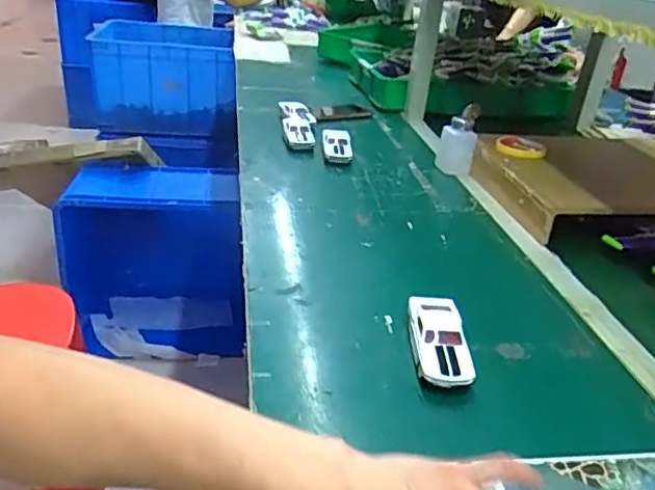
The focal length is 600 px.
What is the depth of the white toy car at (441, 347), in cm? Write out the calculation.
Edge pixels: (426, 296), (449, 388)
Physical size ~ 9.9 cm
Size in pixels = sqrt((449 - 426)**2 + (388 - 296)**2) = 95 px
Depth = focal length * physical size / size in pixels = 600 * 9.9 / 95 = 62.5 cm
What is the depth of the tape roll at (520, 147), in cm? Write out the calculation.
Edge pixels: (495, 142), (545, 153)
Physical size ~ 9.5 cm
Size in pixels = sqrt((545 - 495)**2 + (153 - 142)**2) = 51 px
Depth = focal length * physical size / size in pixels = 600 * 9.5 / 51 = 111.8 cm
